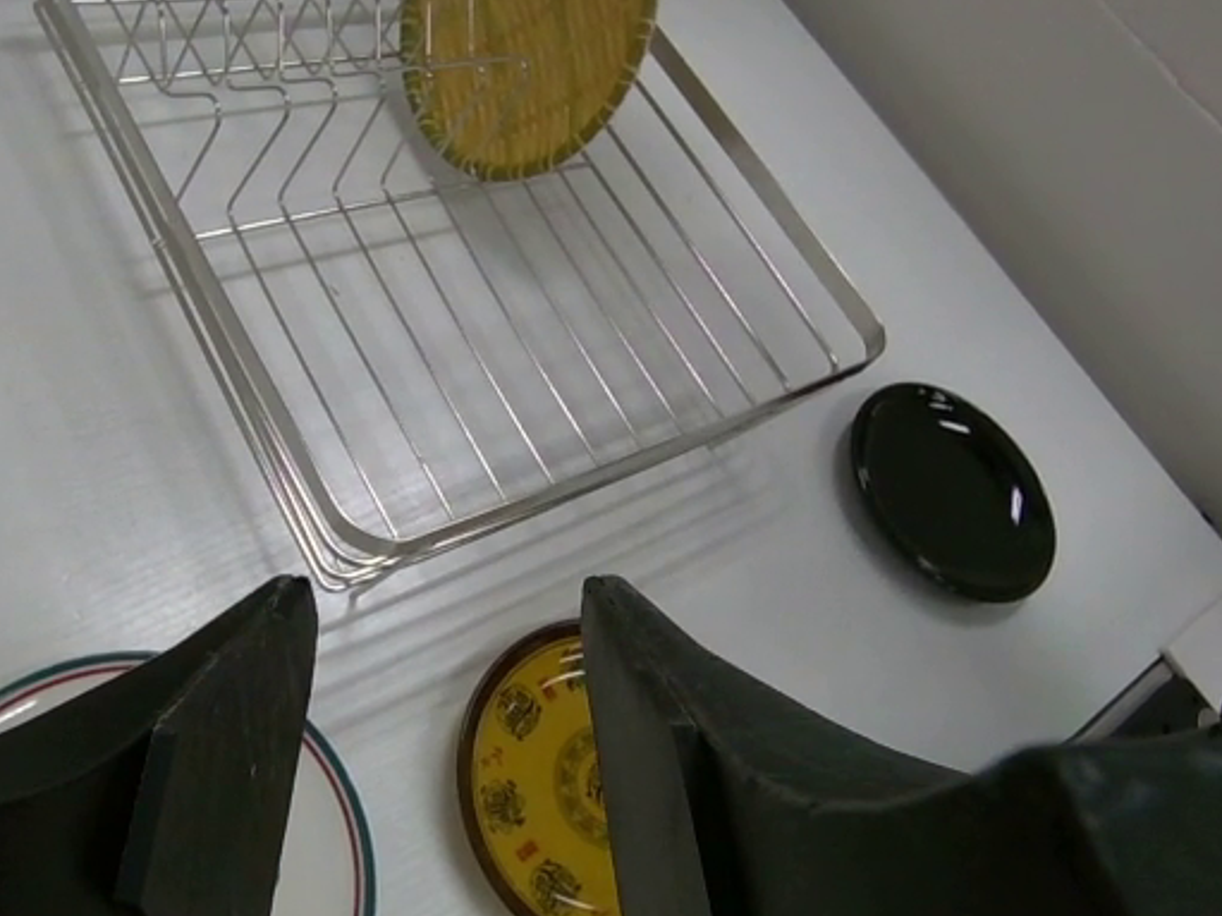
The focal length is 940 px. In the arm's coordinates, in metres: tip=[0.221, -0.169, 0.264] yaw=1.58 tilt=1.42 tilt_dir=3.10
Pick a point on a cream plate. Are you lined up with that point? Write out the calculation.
Cream plate: at (321, 910)
Going straight down, the gripper lands at: (256, 849)
Gap right in the picture ≈ 0.027 m
Gap up in the picture ≈ -0.021 m
Picture right, in the arm's axes = (cos(yaw), sin(yaw)) = (cos(1.58), sin(1.58)) = (-0.009, 1.000)
Picture up, in the arm's axes = (-sin(yaw), cos(yaw)) = (-1.000, -0.009)
Move = gap right × picture right + gap up × picture up = 0.027 × (-0.009, 1.000) + (-0.021) × (-1.000, -0.009) = (0.021, 0.027) m
Goal = tip + move = (0.221, -0.169) + (0.021, 0.027) = (0.242, -0.142) m
Length of the move = √(0.021² + 0.027²) = 0.034 m
Lined up (within 0.02 m)? 0.034 ≥ 0.02, so no
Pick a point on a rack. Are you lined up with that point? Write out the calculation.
Rack: at (450, 352)
Going straight down, the gripper lands at: (256, 849)
Gap right in the picture ≈ 0.074 m
Gap up in the picture ≈ 0.257 m
Picture right, in the arm's axes = (cos(yaw), sin(yaw)) = (cos(1.58), sin(1.58)) = (-0.009, 1.000)
Picture up, in the arm's axes = (-sin(yaw), cos(yaw)) = (-1.000, -0.009)
Move = gap right × picture right + gap up × picture up = 0.074 × (-0.009, 1.000) + 0.257 × (-1.000, -0.009) = (-0.258, 0.072) m
Goal = tip + move = (0.221, -0.169) + (-0.258, 0.072) = (-0.037, -0.097) m
Length of the move = √((-0.258)² + 0.072²) = 0.268 m
Lined up (within 0.02 m)? 0.268 ≥ 0.02, so no
